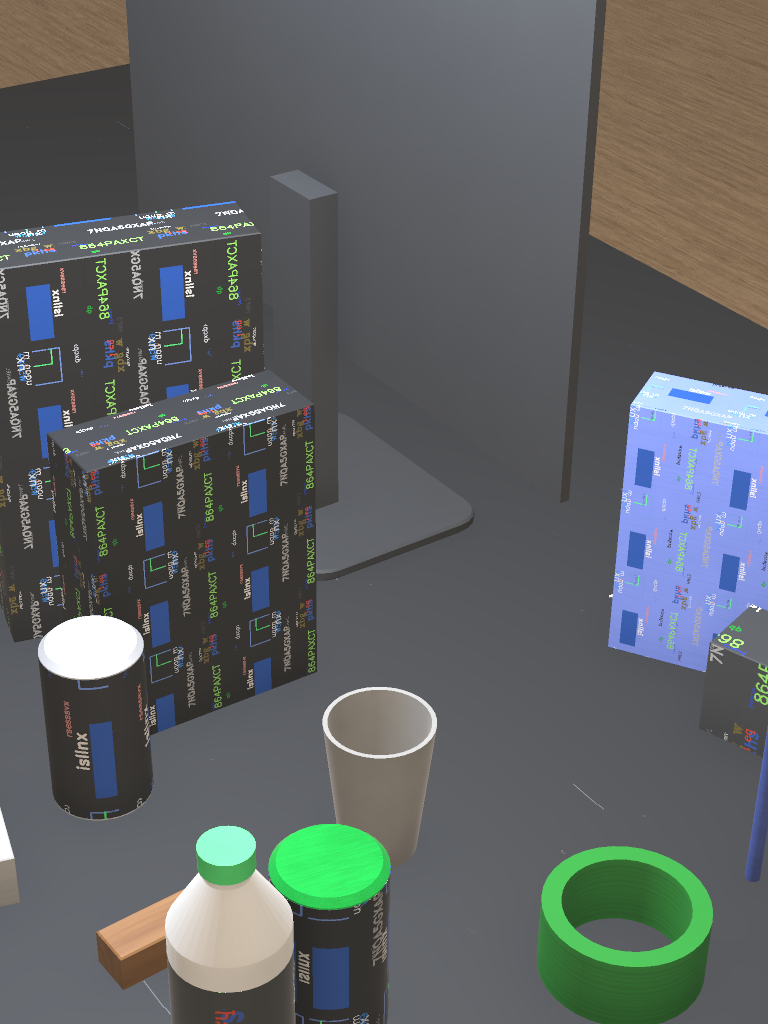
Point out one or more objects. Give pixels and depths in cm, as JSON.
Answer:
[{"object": "bottle", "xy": [230, 939], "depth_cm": 93.9}, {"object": "box", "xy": [196, 538], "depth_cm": 122.6}]

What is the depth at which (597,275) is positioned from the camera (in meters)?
1.936

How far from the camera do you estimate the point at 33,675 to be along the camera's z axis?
4.400 ft

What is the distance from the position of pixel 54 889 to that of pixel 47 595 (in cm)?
27.4

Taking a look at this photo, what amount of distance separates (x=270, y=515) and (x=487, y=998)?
356 millimetres

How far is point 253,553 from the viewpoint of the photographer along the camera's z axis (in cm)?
126.1

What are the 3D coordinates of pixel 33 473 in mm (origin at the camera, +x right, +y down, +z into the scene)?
(-246, -27, 1308)

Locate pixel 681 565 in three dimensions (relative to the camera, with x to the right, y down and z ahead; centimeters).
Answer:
(21.0, 3.8, 131.6)

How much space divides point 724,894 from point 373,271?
52.0cm

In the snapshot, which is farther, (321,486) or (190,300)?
(321,486)

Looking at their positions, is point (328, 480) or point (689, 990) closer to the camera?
point (689, 990)

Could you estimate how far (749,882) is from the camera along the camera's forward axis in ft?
3.831

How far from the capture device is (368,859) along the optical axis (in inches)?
39.51

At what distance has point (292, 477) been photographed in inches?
49.19

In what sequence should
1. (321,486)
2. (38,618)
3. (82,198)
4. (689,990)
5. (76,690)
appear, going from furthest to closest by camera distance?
(82,198), (321,486), (38,618), (76,690), (689,990)

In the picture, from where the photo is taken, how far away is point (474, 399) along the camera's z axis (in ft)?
4.333

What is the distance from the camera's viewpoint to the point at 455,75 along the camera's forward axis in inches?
48.23

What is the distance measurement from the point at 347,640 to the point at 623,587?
207 mm
